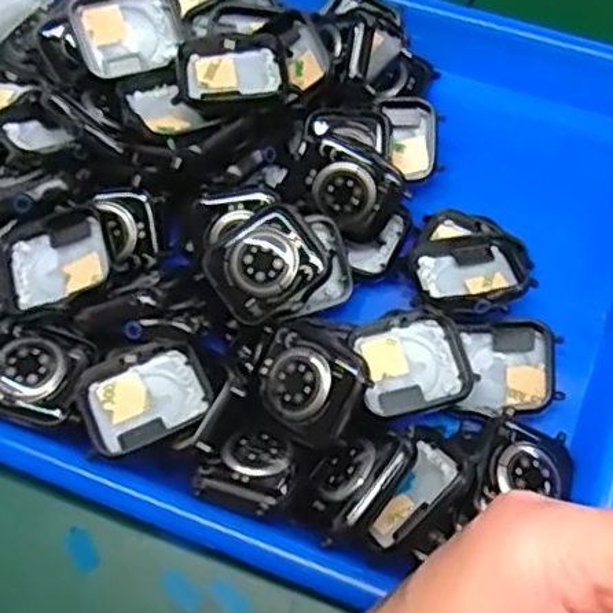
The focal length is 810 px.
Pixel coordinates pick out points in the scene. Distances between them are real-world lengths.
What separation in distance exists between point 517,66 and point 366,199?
4.06 inches

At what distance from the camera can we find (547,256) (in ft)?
1.098

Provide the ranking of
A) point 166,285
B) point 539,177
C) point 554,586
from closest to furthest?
point 554,586
point 166,285
point 539,177

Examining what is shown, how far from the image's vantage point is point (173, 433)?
0.286 m

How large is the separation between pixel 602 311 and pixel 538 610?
17.7cm

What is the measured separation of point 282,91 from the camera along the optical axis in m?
0.323

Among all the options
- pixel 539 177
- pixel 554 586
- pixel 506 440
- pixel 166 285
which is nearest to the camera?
pixel 554 586

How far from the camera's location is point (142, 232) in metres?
0.336

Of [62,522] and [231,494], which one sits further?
[62,522]

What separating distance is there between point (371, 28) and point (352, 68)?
18 mm

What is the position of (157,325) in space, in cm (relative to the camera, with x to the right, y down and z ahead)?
(-5.3, 0.6, 30.0)

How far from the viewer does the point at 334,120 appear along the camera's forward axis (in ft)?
1.091

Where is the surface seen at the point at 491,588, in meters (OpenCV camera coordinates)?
(0.039, 0.059, 0.167)

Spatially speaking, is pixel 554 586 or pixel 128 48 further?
pixel 128 48

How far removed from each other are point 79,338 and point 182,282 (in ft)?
0.140

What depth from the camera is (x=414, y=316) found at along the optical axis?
1.005 ft

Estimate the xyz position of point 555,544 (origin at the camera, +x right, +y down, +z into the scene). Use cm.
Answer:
(5.2, 5.0, 16.6)

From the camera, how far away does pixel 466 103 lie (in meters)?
0.363

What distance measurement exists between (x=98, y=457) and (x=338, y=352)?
0.089 metres

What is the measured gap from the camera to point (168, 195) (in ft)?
1.107

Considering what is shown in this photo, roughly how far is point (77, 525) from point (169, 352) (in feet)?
0.242

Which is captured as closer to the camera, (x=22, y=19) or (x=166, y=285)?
(x=166, y=285)

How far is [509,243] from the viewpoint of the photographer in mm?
318
